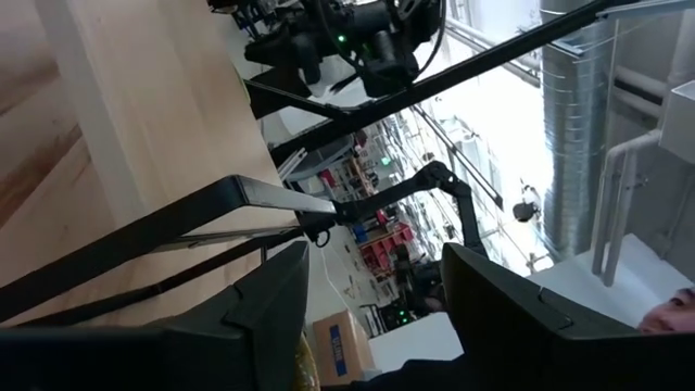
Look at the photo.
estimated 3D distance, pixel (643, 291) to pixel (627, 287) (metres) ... 0.10
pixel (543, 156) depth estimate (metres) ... 3.05
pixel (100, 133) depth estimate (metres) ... 0.12
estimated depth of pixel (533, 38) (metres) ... 0.71
